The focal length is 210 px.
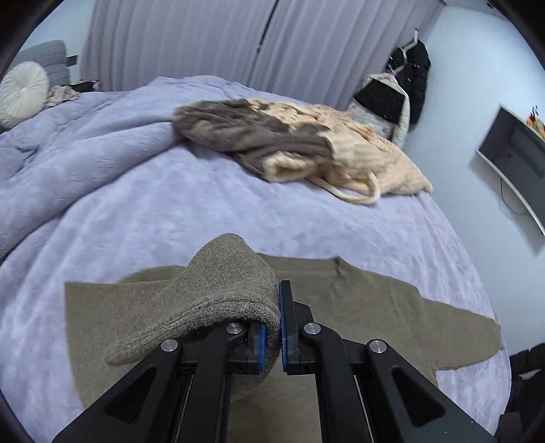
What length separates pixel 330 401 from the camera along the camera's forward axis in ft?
0.14

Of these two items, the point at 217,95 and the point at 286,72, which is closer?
the point at 217,95

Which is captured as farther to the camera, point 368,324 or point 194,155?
point 194,155

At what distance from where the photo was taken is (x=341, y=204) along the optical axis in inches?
16.94

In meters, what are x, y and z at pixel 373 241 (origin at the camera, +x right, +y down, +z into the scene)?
(0.185, 0.018, 0.363)

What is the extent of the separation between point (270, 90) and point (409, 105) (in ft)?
3.57

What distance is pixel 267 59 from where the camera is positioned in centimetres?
109.9

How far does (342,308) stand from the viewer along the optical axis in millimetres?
264

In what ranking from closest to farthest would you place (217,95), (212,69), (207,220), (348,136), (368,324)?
(368,324) → (207,220) → (348,136) → (217,95) → (212,69)

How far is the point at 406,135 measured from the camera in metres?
1.36

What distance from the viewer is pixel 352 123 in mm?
731

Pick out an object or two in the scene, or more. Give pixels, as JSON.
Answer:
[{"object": "bunched lavender duvet", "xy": [67, 136]}, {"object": "wall screen", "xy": [514, 164]}, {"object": "round white cushion", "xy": [20, 92]}]

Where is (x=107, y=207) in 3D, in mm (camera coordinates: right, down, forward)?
(-276, -42, 267)

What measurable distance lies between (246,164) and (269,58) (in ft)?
4.14

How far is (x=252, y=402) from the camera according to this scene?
0.16 m

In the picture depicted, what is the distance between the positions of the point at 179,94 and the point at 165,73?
73.1 centimetres

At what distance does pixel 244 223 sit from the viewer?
32.5 centimetres

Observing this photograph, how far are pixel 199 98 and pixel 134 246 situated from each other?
0.70 metres
